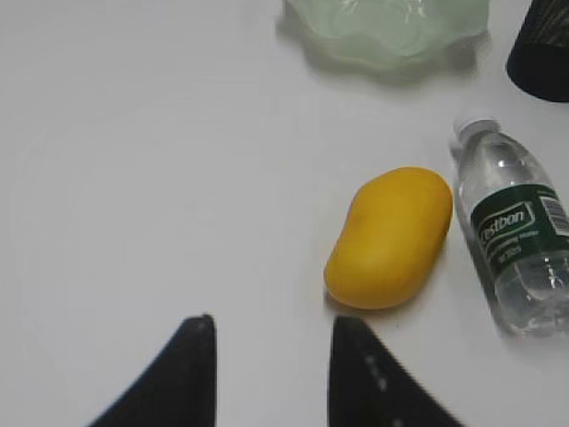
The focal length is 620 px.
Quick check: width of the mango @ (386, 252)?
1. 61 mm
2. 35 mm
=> 1
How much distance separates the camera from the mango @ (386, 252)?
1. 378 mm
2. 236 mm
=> 1
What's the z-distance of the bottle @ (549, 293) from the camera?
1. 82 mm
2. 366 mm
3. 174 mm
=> 2
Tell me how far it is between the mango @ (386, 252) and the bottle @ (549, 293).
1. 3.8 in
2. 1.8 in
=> 1
